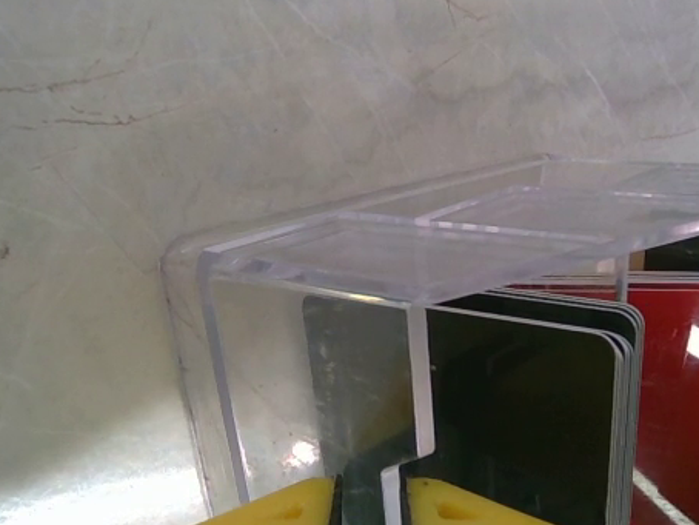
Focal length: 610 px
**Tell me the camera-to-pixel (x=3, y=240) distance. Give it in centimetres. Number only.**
8.8

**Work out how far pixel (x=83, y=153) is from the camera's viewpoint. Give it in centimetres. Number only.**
9.2

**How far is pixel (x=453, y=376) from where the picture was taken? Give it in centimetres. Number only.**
9.7

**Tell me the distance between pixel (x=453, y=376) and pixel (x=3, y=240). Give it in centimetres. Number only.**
7.1

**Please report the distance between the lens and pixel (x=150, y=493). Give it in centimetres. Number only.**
10.8

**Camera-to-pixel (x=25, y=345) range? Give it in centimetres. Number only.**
9.2

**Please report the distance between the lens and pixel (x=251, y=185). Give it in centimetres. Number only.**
10.7

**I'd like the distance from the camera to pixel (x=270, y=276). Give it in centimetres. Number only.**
10.4

